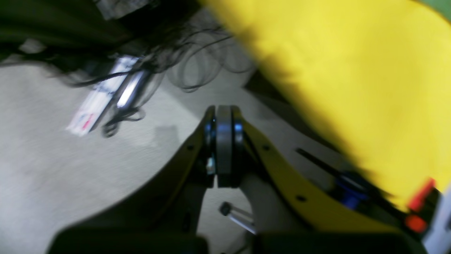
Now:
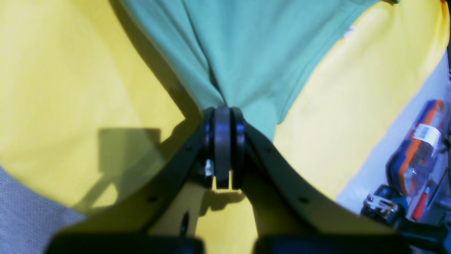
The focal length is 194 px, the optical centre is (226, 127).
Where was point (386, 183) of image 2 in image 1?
out of view
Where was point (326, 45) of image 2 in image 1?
out of view
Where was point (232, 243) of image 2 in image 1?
[410, 168]
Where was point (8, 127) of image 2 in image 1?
[312, 59]
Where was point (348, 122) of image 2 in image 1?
out of view
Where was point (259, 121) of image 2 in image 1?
out of view
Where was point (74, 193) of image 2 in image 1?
[330, 113]
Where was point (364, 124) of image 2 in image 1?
out of view
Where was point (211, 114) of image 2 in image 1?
on the gripper
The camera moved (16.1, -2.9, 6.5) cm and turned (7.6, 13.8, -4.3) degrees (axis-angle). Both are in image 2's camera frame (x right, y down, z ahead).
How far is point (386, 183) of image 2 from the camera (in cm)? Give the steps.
In image 1: out of view, so can't triangulate
Estimated depth ≈ 40.9 cm
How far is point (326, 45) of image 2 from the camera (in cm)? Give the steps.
In image 1: out of view, so can't triangulate
Estimated depth ≈ 20.0 cm
